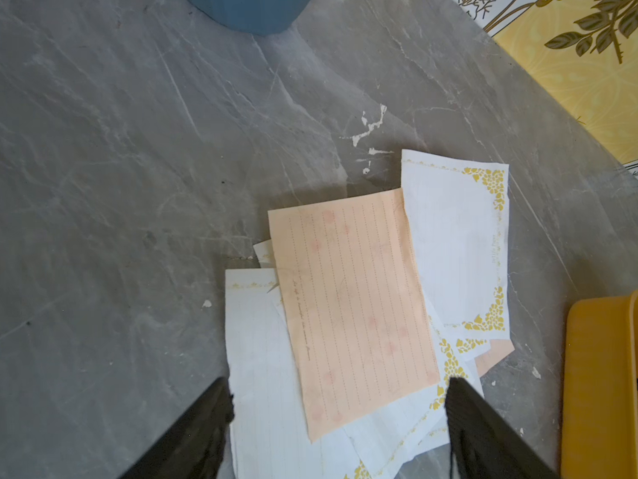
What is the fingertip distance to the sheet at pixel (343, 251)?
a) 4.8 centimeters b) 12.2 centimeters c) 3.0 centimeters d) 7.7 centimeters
b
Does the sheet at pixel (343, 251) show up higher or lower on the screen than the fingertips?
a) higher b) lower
a
